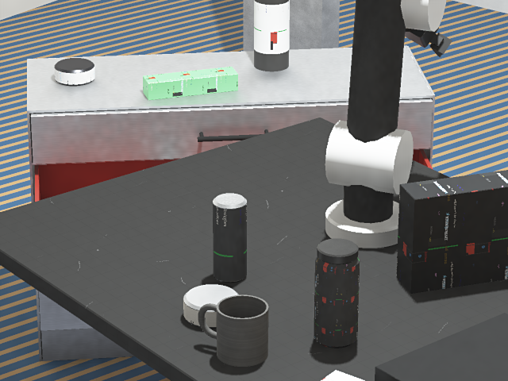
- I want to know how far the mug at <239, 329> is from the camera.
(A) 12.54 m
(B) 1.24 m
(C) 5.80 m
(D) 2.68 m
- (D) 2.68 m
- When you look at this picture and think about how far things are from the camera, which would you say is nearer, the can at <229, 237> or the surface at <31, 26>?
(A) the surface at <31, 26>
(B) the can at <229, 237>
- (B) the can at <229, 237>
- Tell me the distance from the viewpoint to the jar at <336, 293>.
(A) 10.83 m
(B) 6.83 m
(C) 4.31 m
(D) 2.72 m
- (D) 2.72 m
